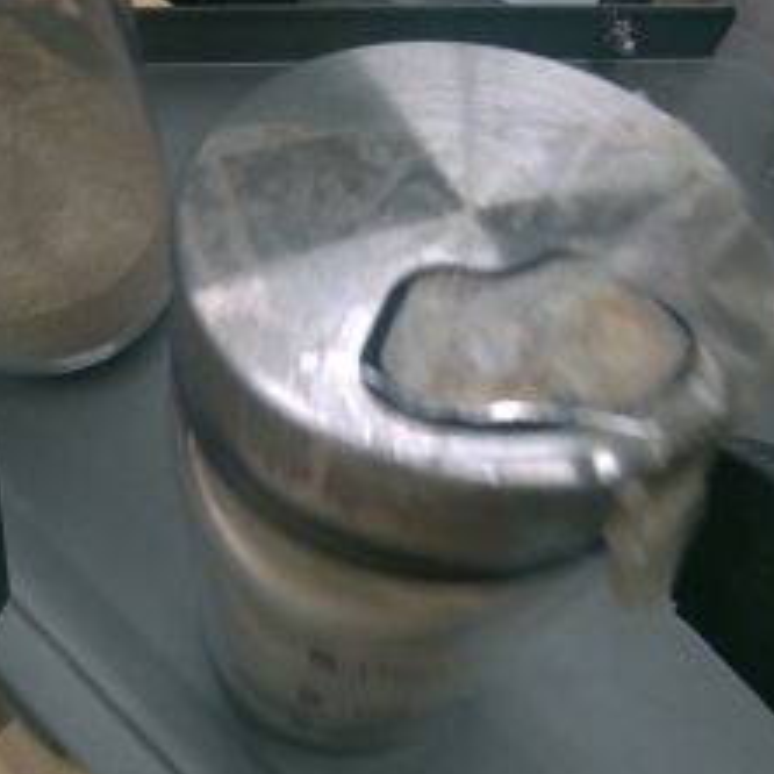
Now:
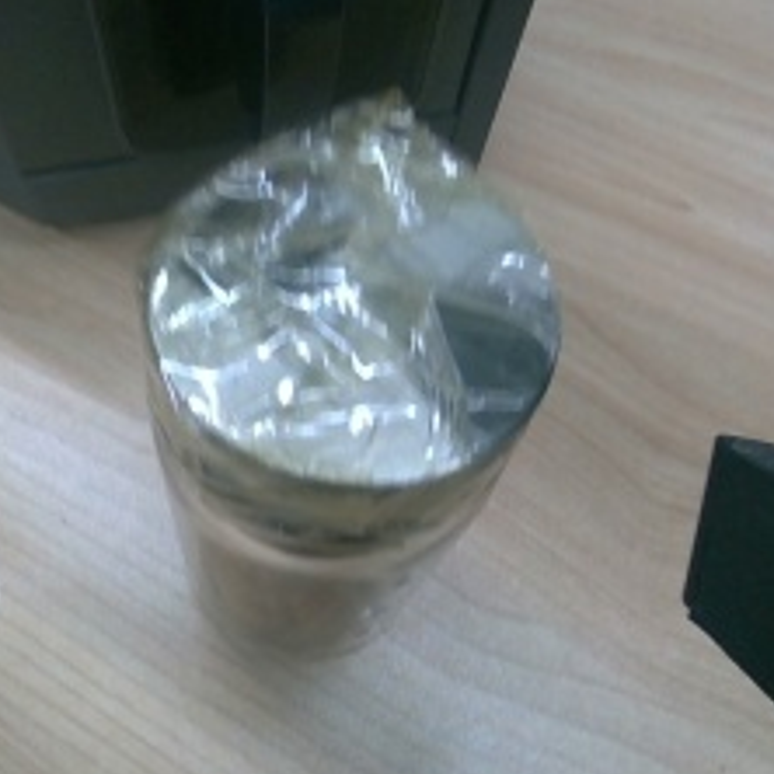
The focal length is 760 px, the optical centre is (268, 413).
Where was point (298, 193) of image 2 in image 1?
out of view
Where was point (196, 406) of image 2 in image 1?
moved
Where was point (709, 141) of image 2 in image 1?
out of view
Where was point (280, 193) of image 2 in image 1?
out of view
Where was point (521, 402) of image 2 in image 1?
moved
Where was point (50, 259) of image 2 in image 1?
out of view
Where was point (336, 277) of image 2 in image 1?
out of view
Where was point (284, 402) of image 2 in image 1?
moved
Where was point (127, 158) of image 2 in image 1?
out of view
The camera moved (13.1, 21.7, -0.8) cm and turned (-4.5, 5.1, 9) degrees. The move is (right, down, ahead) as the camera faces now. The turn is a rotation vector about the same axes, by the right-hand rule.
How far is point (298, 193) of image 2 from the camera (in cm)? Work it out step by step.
Match in image 1: out of view, so can't triangulate
Depth ≈ 9.5 cm
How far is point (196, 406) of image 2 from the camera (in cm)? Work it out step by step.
Match in image 1: it moved, so can't triangulate
Depth ≈ 8.6 cm
